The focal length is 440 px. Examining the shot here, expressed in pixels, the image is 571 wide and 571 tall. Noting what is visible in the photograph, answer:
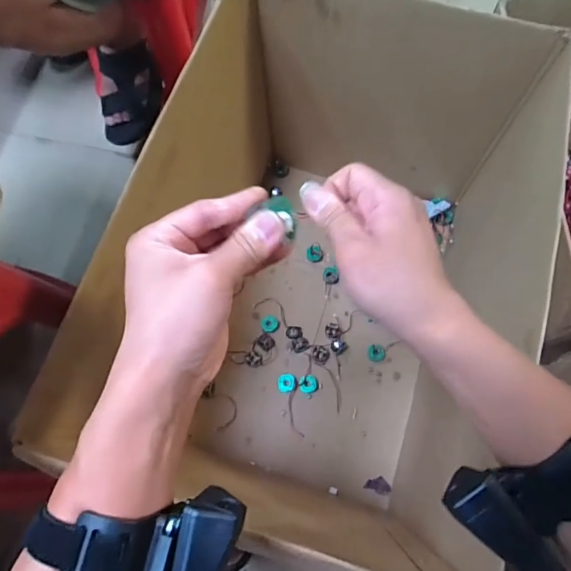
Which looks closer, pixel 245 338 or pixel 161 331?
pixel 161 331

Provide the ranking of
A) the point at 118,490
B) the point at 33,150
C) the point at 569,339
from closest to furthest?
the point at 118,490 < the point at 569,339 < the point at 33,150

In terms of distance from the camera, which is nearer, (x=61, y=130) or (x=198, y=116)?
(x=198, y=116)

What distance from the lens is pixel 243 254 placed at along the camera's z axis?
0.27 meters

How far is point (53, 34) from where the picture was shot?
21.93 inches

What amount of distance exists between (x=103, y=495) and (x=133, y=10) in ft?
2.47

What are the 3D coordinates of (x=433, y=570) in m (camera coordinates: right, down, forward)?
(0.140, 0.270, 0.416)

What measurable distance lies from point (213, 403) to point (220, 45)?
59.6 cm

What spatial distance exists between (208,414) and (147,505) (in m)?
0.60

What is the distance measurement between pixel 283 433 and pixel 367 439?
0.510ft

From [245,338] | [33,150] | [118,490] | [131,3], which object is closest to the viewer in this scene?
[118,490]

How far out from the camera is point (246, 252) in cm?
26.7

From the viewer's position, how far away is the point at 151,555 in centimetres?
24.8

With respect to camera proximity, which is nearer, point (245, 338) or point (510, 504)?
point (510, 504)

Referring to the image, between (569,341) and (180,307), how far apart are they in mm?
550

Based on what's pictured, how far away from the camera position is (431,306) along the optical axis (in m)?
0.26

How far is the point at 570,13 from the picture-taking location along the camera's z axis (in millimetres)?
699

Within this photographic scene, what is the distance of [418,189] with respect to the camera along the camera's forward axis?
35.77 inches

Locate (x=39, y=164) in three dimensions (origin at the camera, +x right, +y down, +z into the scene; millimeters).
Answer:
(-569, -282, 1054)

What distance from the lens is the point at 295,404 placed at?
83.5 cm

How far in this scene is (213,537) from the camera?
246mm

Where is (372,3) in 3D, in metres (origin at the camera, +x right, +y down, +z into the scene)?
(0.115, -0.369, 0.569)

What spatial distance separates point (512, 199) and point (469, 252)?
143 millimetres
